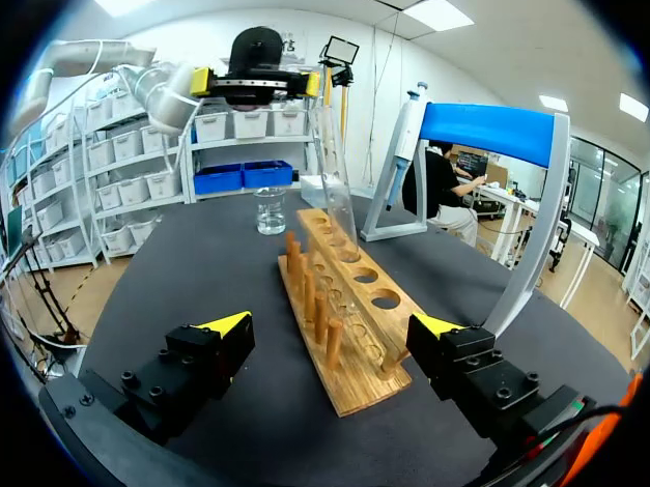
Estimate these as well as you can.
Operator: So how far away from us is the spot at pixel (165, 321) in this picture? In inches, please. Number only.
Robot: 8.1
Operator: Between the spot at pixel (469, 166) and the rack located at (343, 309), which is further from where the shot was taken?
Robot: spot at pixel (469, 166)
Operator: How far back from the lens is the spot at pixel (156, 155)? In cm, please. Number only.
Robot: 129.5
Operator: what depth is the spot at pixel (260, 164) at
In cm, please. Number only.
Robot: 208.2
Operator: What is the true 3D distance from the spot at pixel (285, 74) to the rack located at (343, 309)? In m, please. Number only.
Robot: 0.286
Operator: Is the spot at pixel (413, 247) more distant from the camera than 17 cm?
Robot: Yes.
